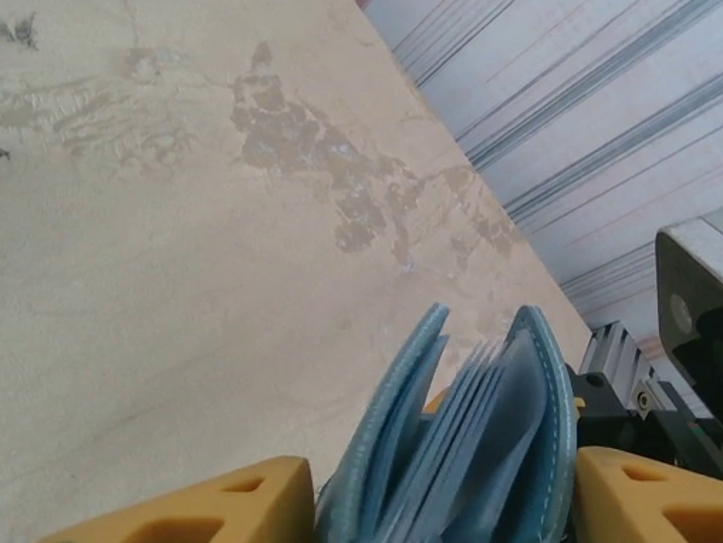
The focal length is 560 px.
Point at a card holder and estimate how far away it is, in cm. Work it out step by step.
Pixel: (443, 511)
Opposite edges: (340, 460), (572, 464)
Size in the image = √((572 - 340)² + (464 - 460)²) = 232 px
Actual size ≈ 3.7 cm
Distance from the camera = focal length · actual size / size in the image = 560 · 3.7 / 232 = 8.9 cm
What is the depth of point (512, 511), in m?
0.088
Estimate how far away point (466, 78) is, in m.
0.594
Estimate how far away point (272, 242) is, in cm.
34.8
